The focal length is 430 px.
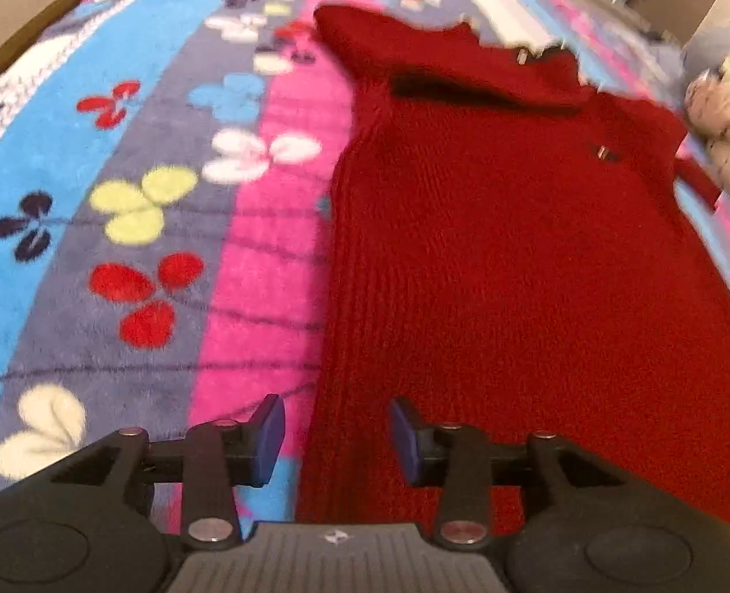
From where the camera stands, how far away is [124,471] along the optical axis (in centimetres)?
7.1

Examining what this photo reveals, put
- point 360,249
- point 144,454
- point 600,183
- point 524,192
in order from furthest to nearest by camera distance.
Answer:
1. point 600,183
2. point 524,192
3. point 360,249
4. point 144,454

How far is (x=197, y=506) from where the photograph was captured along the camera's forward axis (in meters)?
0.063

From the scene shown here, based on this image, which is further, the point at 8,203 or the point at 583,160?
the point at 583,160

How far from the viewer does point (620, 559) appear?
4.7cm

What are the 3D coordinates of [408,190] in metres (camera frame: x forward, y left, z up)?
(0.292, -0.031, 0.073)

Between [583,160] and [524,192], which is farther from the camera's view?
[583,160]

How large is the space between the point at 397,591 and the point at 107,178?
10.77 inches

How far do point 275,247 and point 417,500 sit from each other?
15.4 cm

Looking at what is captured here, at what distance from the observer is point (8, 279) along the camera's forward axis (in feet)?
0.578

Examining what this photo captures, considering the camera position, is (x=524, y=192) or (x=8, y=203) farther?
(x=524, y=192)

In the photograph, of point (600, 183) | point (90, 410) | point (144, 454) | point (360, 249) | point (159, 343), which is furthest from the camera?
point (600, 183)

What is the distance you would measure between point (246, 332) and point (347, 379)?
5.5 centimetres

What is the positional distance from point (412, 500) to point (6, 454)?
18.8 centimetres

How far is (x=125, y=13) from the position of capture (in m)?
0.346

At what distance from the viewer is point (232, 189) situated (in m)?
0.255

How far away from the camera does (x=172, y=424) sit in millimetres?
173

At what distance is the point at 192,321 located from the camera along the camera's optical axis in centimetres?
20.2

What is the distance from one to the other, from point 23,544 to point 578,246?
0.369 m

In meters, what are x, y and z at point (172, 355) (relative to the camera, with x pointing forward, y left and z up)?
(0.189, 0.091, -0.028)

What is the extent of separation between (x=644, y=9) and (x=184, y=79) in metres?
2.517

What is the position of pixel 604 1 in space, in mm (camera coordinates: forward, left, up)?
(1525, -1235, 1475)

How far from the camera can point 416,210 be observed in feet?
0.933
